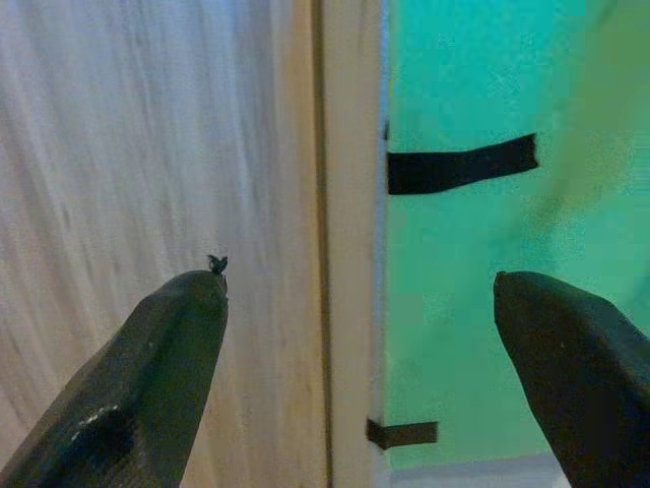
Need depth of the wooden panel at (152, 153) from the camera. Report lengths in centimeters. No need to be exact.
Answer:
34 centimeters
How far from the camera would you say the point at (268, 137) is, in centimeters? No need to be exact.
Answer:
35 centimeters
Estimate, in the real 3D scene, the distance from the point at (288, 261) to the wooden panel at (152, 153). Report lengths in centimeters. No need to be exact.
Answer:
15 centimeters
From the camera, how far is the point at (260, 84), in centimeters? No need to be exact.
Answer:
33 centimeters
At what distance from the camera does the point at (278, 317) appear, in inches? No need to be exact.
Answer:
17 inches
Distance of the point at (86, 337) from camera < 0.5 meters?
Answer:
Yes
